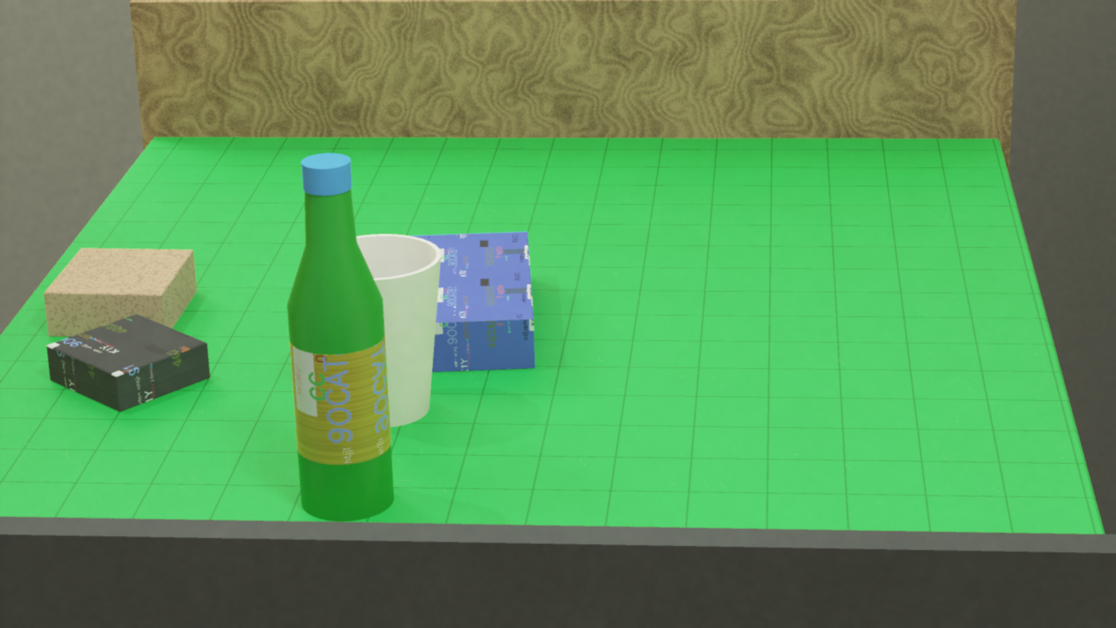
How much distance separates the camera from the box located at (128, 362)? Tell me briefly.
=> Depth: 5.6 ft.
Along the viewing direction, how far away is point (564, 528)? Tell me briefly.
=> Looks like 4.0 ft.
I'm trying to tell which is farther from the camera, point (3, 323) or point (412, 284). Tell me briefly.
=> Probably point (3, 323).
Work out which of the bottle located at (338, 357) and point (536, 209) is closer to the camera. Tell me briefly.
=> Looks like the bottle located at (338, 357).
What's the depth of point (308, 252) in this frame? Tell me briefly.
=> Approximately 4.9 ft.
Say the depth of point (409, 276). Tell me briefly.
=> Looks like 5.3 ft.
